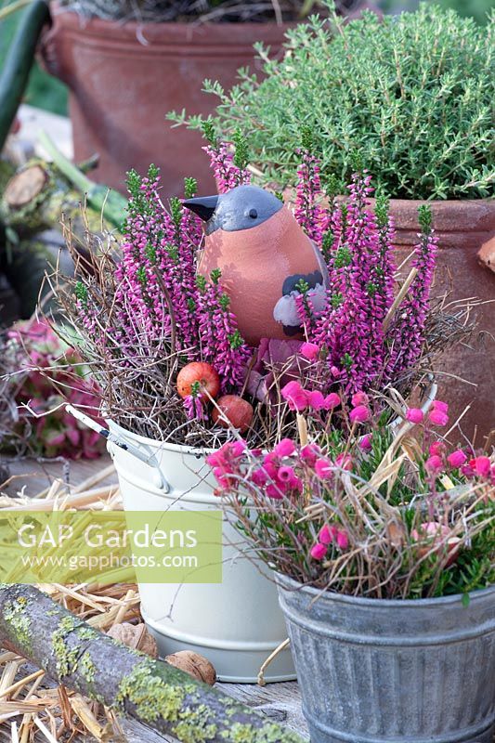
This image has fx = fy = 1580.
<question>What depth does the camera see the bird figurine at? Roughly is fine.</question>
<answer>From the viewpoint of this photo, the bird figurine is 45 in away.</answer>
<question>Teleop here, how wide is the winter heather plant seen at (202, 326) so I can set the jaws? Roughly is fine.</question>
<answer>The winter heather plant seen at (202, 326) is roughly 10 in across.</answer>
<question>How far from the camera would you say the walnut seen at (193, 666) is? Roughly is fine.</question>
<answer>Along the camera's viewing axis, the walnut seen at (193, 666) is 45 in out.</answer>
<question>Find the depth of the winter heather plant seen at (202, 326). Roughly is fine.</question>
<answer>From the viewpoint of this photo, the winter heather plant seen at (202, 326) is 44 in away.</answer>
